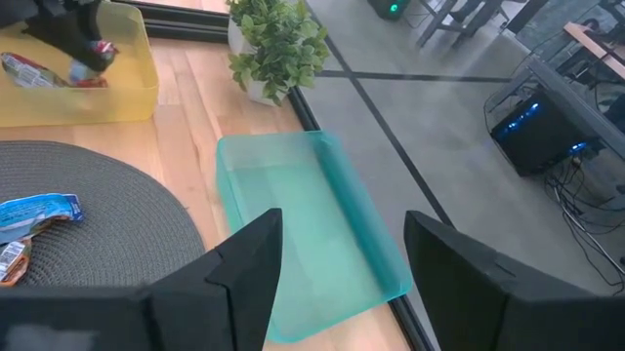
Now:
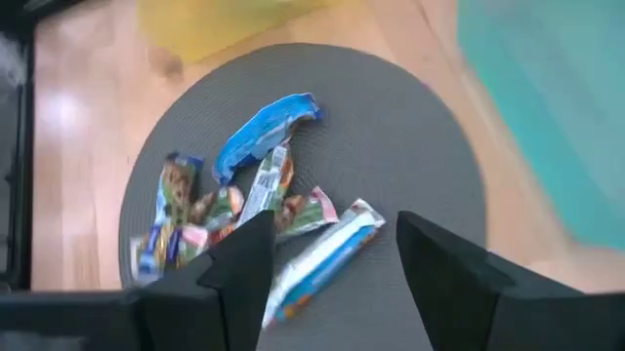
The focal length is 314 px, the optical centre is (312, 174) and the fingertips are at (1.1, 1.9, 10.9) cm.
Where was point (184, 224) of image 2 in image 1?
out of view
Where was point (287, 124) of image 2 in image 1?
[36, 221]
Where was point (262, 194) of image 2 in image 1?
out of view
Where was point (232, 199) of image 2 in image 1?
out of view
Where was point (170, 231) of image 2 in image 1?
out of view
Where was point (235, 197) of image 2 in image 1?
out of view
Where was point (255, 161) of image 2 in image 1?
out of view
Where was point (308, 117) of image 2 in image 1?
[64, 217]
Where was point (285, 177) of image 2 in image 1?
[12, 276]
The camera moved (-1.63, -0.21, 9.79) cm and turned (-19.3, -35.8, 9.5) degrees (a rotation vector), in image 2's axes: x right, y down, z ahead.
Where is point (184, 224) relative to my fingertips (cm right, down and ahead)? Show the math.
Match in image 1: out of view, so can't triangulate
Depth: about 29.5 cm
Right of the camera = (x - centre x) * depth / focal length = (184 - 312) * 29.5 / 314 = -12.0 cm
Down from the camera = (y - centre y) * depth / focal length = (224 - 174) * 29.5 / 314 = 4.7 cm
Offset = (right, down, depth) - fingertips = (-12.0, 4.7, 29.5) - (1.1, 1.9, 10.9) = (-13.1, 2.8, 18.6) cm
Between the fingers? no
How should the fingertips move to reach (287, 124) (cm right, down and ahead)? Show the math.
Match in image 1: (36, 221)
Lens distortion: small
Without the rotation = (36, 221) rotated by (19.3, 35.8, -9.5) degrees = (283, 133)
Disparity in y = 133 - 124 = 9 px, too small to triangulate
Depth: about 30.9 cm
Right of the camera = (x - centre x) * depth / focal length = (287 - 312) * 30.9 / 314 = -2.5 cm
Down from the camera = (y - centre y) * depth / focal length = (124 - 174) * 30.9 / 314 = -4.9 cm
Offset = (right, down, depth) - fingertips = (-2.5, -4.9, 30.9) - (1.1, 1.9, 10.9) = (-3.6, -6.8, 20.0) cm
Between the fingers? no
